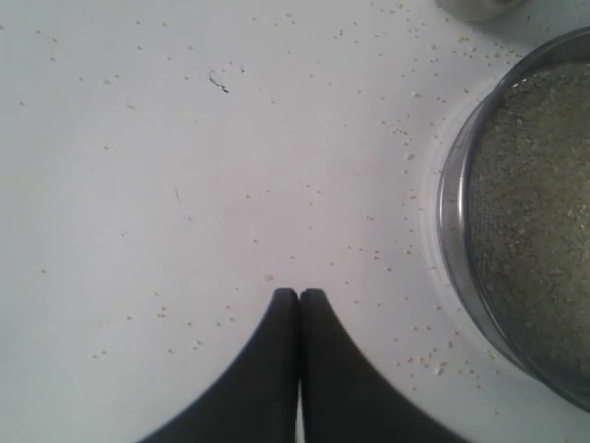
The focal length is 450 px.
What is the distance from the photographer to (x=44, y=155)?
25.8 cm

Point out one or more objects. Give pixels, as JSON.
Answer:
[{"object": "sieve", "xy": [456, 212]}]

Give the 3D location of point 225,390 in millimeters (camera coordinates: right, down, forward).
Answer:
(-11, 30, 72)

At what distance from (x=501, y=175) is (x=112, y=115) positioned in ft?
0.762

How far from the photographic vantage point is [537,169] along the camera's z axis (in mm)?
275

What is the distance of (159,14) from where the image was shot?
277mm

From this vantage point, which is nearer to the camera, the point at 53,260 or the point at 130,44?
the point at 53,260

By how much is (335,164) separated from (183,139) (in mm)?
91

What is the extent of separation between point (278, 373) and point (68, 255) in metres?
0.211

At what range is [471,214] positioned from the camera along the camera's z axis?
0.270m

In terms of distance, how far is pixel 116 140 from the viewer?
0.263m

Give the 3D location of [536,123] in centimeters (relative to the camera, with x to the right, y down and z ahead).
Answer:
(14.7, -4.7, 27.9)

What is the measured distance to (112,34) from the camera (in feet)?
0.892

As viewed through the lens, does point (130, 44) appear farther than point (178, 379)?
Yes

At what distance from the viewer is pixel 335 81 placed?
28.0 centimetres

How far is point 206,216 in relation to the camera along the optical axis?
0.261 m

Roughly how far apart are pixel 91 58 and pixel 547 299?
0.301 meters

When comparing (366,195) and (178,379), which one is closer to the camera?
(178,379)
